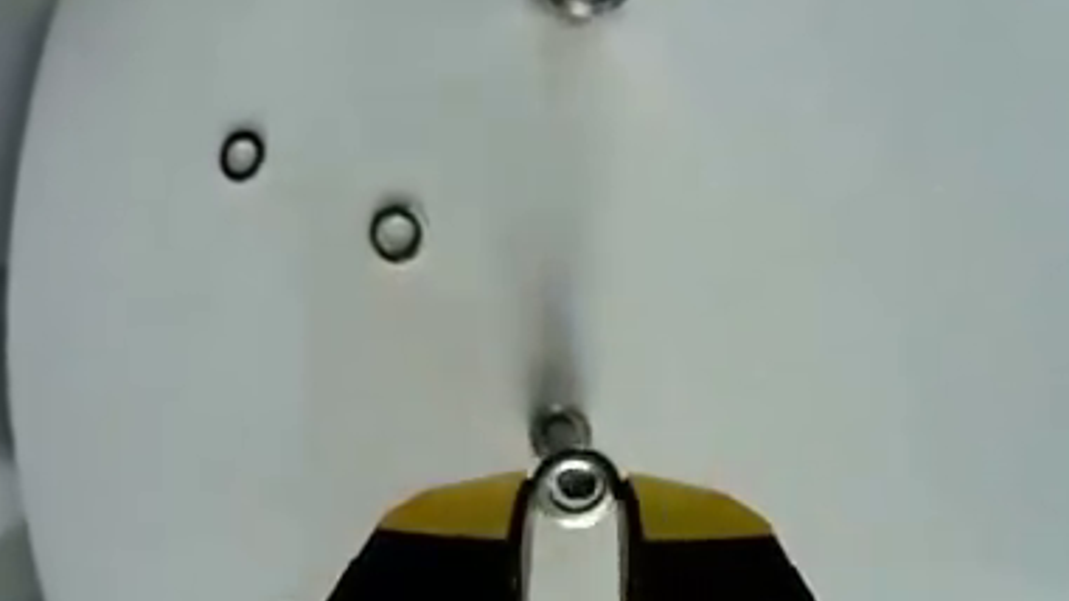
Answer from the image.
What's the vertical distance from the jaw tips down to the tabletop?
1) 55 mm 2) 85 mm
1
